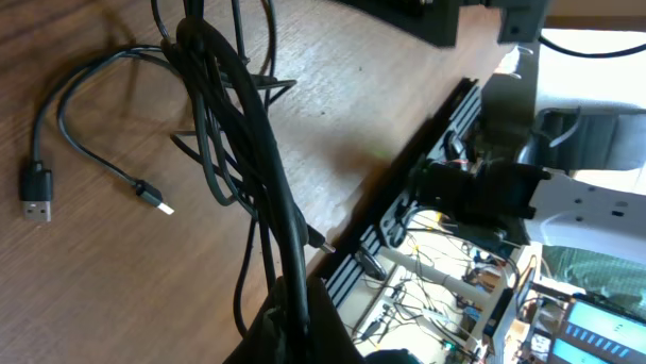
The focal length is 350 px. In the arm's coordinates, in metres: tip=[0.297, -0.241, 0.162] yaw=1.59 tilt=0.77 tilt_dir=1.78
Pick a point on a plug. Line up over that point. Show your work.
Plug: pixel (35, 187)
Spot straight below the gripper: (113, 160)
Gap right in the picture ≈ -0.042 m
Gap up in the picture ≈ -0.006 m
Picture right, in the arm's axes = (cos(yaw), sin(yaw)) = (cos(1.59), sin(1.59)) = (-0.019, 1.000)
Picture up, in the arm's axes = (-sin(yaw), cos(yaw)) = (-1.000, -0.019)
Move = gap right * picture right + gap up * picture up = -0.042 * (-0.019, 1.000) + (-0.006) * (-1.000, -0.019) = (0.007, -0.042) m
New position = tip + move = (0.297, -0.241) + (0.007, -0.042) = (0.304, -0.283) m
Distance to move = sqrt(0.007^2 + (-0.042)^2) = 0.043 m
Lined up to begin with (within 0.02 m)? 0.043 >= 0.02, so no
